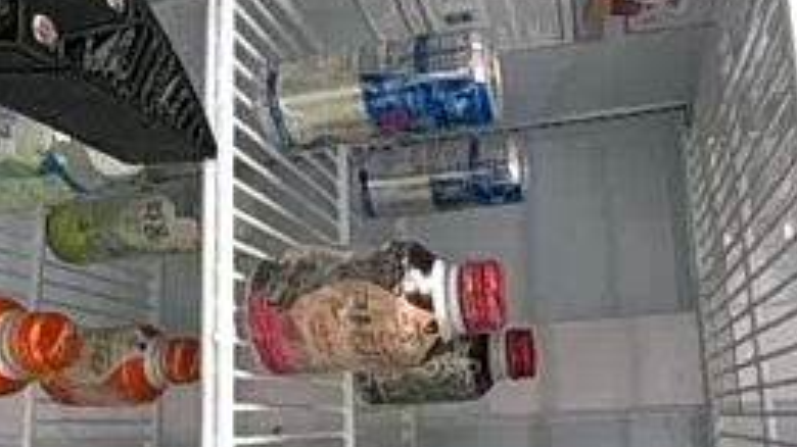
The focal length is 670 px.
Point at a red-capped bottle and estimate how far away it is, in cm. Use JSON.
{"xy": [479, 362], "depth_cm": 47.0}
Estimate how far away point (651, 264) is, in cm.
62.8
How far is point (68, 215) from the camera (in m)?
0.562
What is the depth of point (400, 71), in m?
0.353
